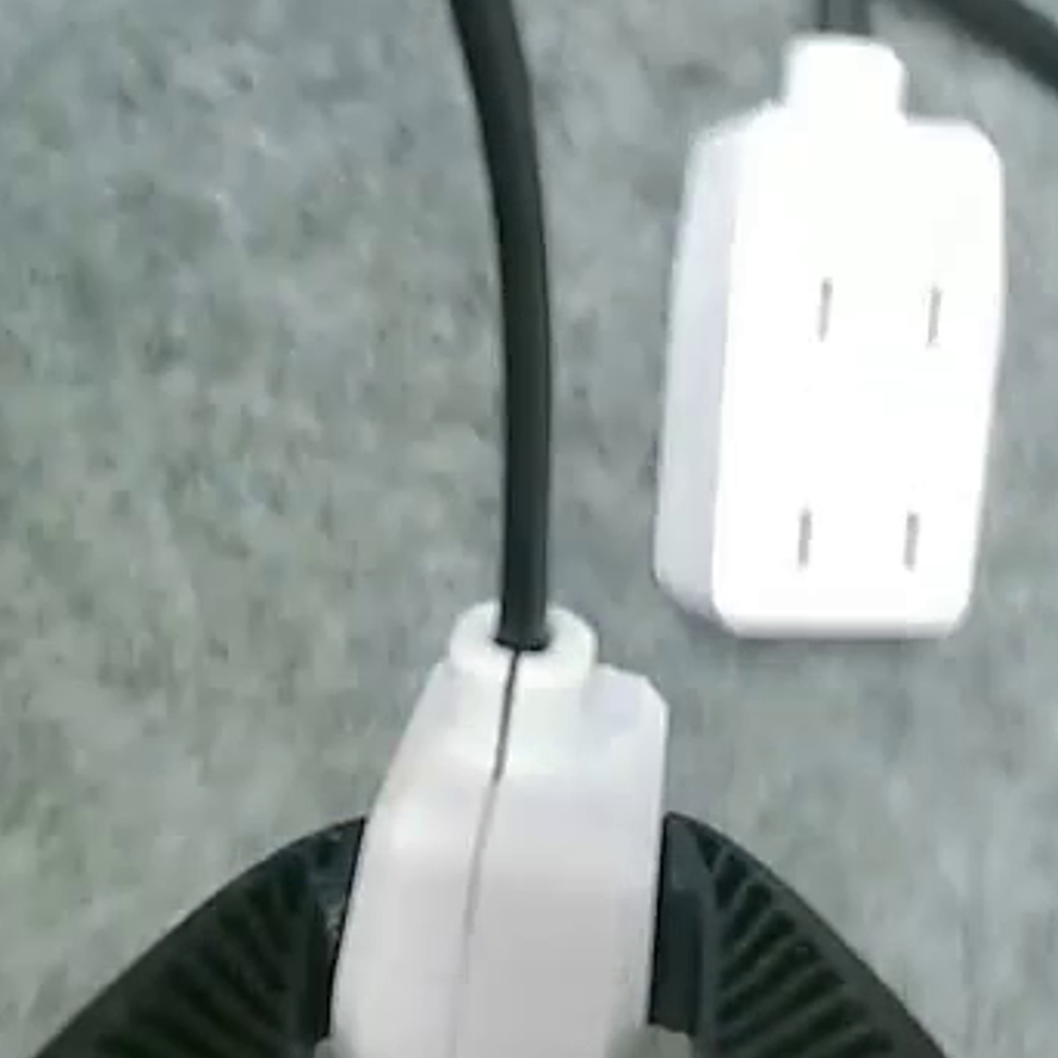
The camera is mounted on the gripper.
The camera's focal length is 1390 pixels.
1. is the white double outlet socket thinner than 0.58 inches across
No.
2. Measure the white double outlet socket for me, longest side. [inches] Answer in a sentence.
Taking its longest dimension, the white double outlet socket measures about 2.3 inches.
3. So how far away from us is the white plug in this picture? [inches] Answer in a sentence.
The white plug sits 4.5 inches from the camera.
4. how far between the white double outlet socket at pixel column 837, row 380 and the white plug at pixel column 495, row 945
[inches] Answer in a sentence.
Measured in 3D, the distance from the white double outlet socket to the white plug is 2.5 inches.
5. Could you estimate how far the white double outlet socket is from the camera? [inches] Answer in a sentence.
Along the camera's viewing axis, the white double outlet socket is 5.4 inches out.
